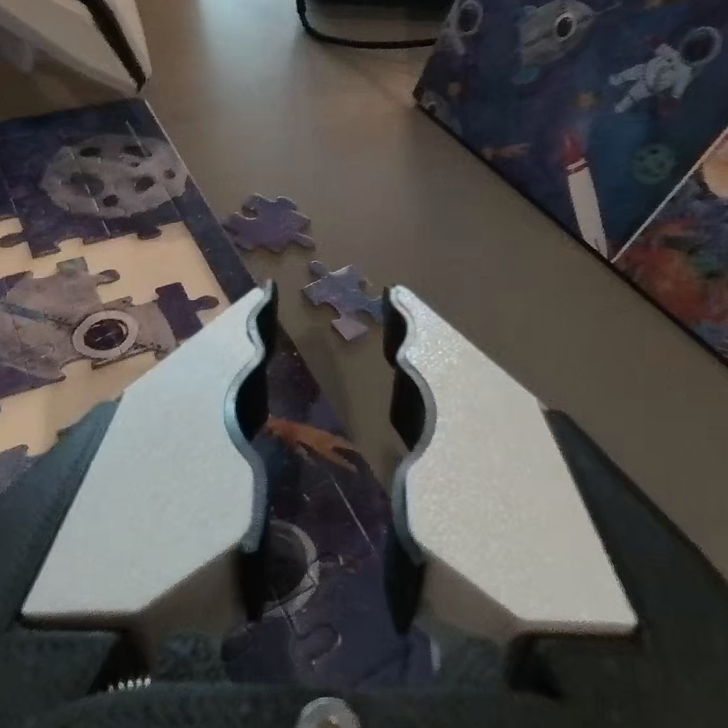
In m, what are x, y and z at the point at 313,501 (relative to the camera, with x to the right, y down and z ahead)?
(-0.017, 0.043, 0.185)

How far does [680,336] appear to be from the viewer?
253 millimetres

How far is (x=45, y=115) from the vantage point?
0.886ft

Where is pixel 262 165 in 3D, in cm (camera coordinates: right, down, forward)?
(-5.1, -10.0, 27.5)

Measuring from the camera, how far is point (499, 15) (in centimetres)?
27.7

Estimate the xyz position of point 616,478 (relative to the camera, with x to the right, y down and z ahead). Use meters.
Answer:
(0.035, 0.016, 0.084)

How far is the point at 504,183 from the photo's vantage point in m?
0.30

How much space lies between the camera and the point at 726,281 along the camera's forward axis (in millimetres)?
239

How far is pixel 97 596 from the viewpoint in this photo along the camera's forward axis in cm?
6.5

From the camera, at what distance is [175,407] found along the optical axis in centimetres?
9.1

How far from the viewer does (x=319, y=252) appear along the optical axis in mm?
248

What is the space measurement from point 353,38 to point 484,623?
0.38 meters

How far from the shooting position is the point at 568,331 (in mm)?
245
